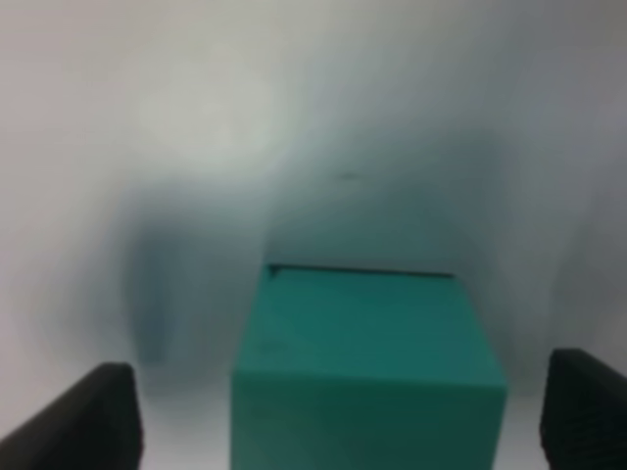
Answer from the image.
is the spot at (491, 226) further away than 7 centimeters from cam
A: No
B: Yes
B: Yes
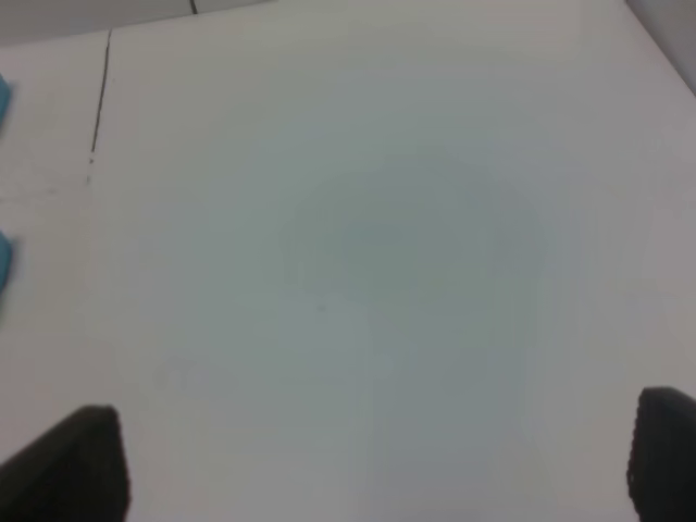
is the spot at (330, 500) further away than 10 centimeters from cam
A: Yes
B: No
A: Yes
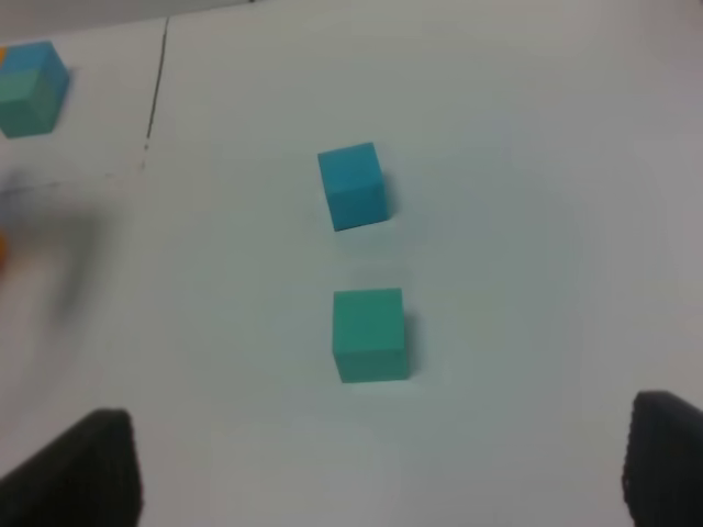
is the spot at (124, 333) further away than 20 centimeters from cam
A: Yes
B: No
A: Yes
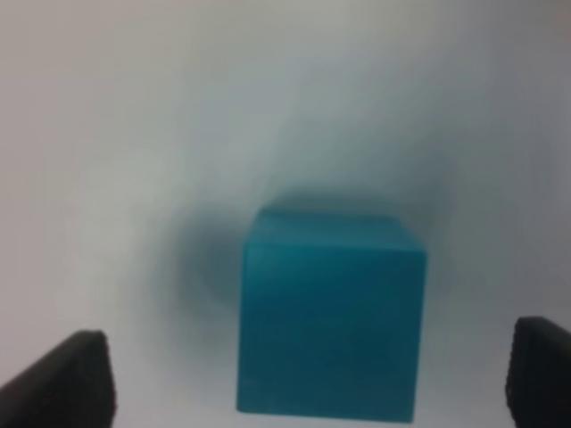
is the spot at (505, 124) further away than 40 centimeters from cam
A: No
B: Yes
A: No
